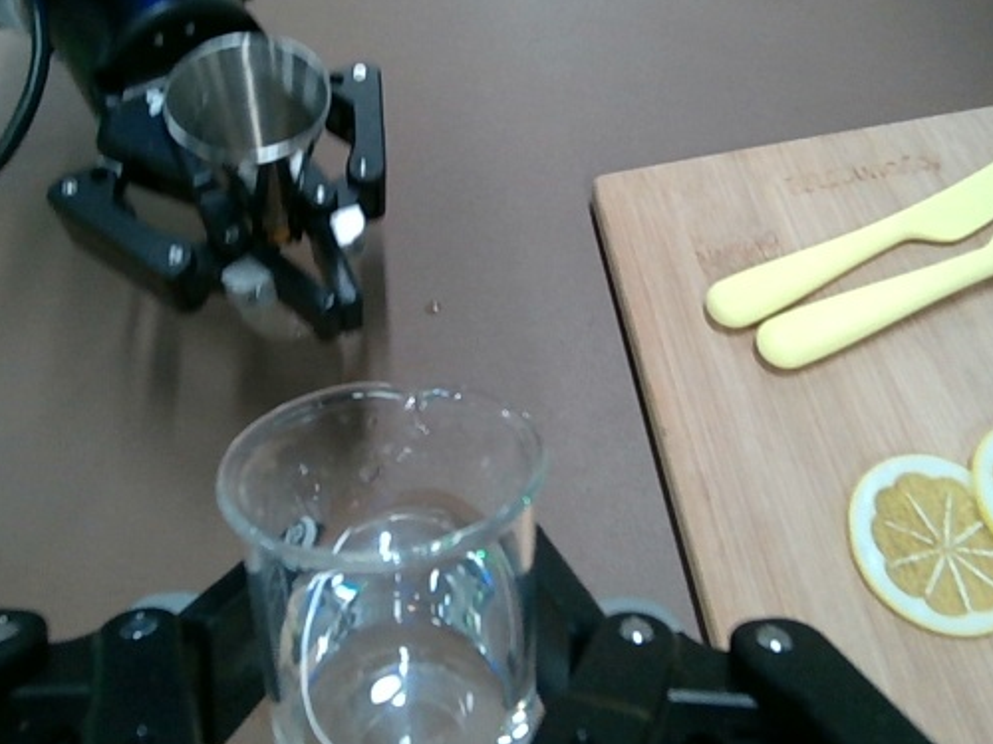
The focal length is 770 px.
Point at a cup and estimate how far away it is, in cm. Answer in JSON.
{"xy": [378, 500], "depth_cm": 17.2}
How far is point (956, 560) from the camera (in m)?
0.254
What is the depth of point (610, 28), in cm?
43.0
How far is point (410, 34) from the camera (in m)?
0.446
